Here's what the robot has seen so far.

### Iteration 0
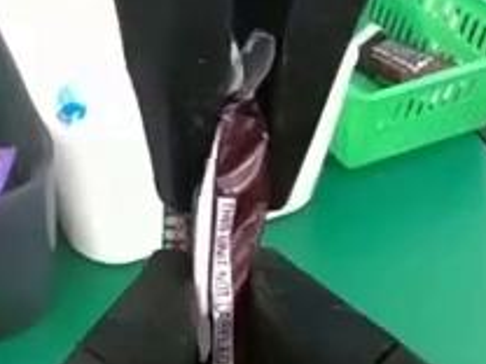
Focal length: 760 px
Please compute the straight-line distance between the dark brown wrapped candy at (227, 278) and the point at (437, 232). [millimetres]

282


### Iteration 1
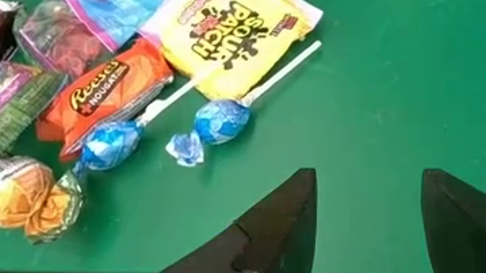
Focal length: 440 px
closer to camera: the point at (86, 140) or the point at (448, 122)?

point at (448, 122)

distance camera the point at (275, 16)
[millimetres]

233

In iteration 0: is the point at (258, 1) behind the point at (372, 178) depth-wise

nope

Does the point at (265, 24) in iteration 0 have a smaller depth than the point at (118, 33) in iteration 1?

yep

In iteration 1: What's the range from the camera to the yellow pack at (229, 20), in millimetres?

238

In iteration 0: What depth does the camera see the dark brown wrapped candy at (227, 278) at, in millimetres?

96

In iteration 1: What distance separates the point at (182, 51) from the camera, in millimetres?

234

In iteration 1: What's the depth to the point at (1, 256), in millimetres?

216

